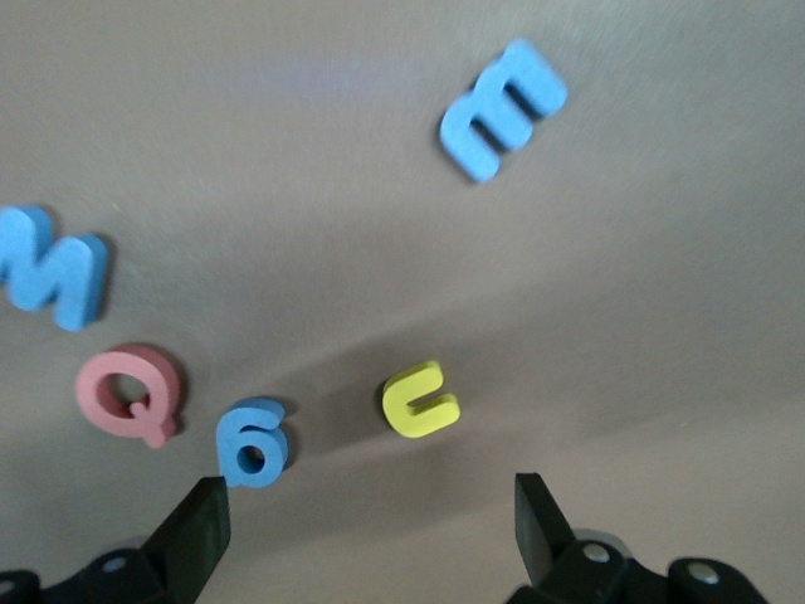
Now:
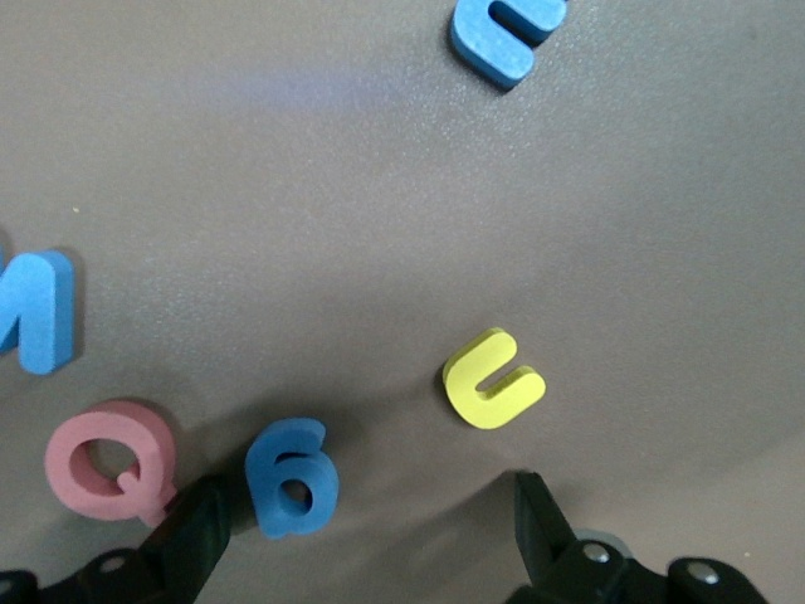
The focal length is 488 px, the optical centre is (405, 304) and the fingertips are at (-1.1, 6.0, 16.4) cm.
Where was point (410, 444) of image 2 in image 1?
[347, 435]
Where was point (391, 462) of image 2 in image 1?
[331, 446]
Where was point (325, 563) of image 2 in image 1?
[267, 510]
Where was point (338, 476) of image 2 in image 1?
[288, 448]
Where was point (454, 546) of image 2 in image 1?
[368, 517]
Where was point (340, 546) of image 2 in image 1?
[280, 499]
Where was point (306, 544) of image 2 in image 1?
[254, 494]
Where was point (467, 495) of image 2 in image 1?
[384, 482]
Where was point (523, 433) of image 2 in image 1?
[436, 446]
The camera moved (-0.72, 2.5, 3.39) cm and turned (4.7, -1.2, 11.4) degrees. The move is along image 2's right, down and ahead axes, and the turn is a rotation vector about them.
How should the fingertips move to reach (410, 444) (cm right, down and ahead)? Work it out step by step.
Same point in image 1: (347, 435)
Lens distortion: small
Without the rotation = (347, 435) rotated by (-4.7, 1.2, -11.4) degrees = (388, 487)
Parallax in y = 487 - 444 = 43 px
Pixels from centre = 487 - 304 = 183 px
Depth = (focal length * move down - pixels from centre * move ahead) / parallax = (488 * 2.5 - 183 * 3.39) / 43 = (1220 - 620.37) / 43 = 599.63 / 43 = 13.9 cm
Right of the camera = (x - centre x) * depth / focal length = (410 - 405) * 13.9 / 488 = 0.1 cm
Down from the camera = (y - centre y) * depth / focal length = (444 - 304) * 13.9 / 488 = 4.0 cm
Offset = (right, down, depth) - fingertips = (0.1, 4.0, 13.9) - (-1.1, 6.0, 16.4) = (1.2, -2.0, -2.5) cm
Is that point where the fingertips would close? no
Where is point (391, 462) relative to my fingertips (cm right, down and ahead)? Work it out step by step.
Same point in image 1: (331, 446)
Lens distortion: small
Without the rotation = (331, 446) rotated by (-4.7, 1.2, -11.4) degrees = (374, 501)
Parallax in y = 501 - 462 = 39 px
Pixels from centre = 501 - 304 = 197 px
Depth = (focal length * move down - pixels from centre * move ahead) / parallax = (488 * 2.5 - 197 * 3.39) / 39 = (1220 - 667.83) / 39 = 552.17 / 39 = 14.2 cm
Right of the camera = (x - centre x) * depth / focal length = (391 - 405) * 14.2 / 488 = -0.4 cm
Down from the camera = (y - centre y) * depth / focal length = (462 - 304) * 14.2 / 488 = 4.6 cm
Offset = (right, down, depth) - fingertips = (-0.4, 4.6, 14.2) - (-1.1, 6.0, 16.4) = (0.7, -1.4, -2.2) cm
Is that point where the fingertips would close? maybe
